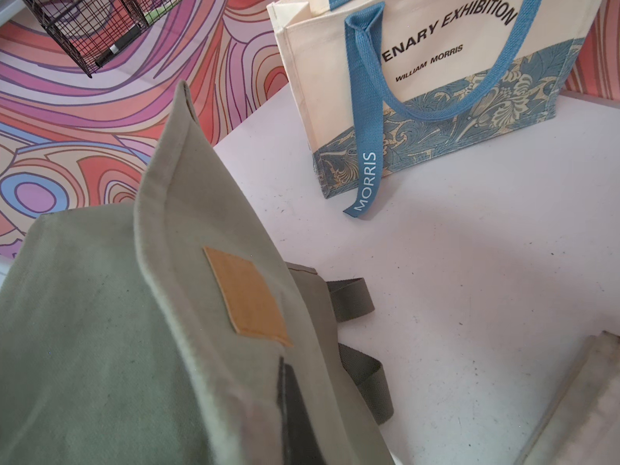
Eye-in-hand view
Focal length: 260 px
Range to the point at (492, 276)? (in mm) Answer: Approx. 348 millimetres.
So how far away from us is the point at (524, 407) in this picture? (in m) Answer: Approx. 0.282 metres.
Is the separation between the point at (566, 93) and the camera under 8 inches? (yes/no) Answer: No.
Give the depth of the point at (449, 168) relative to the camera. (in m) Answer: Approx. 0.438 metres.
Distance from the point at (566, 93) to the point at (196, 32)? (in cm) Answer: Approx. 67.2 centimetres.
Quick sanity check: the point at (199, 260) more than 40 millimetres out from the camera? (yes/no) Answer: Yes.
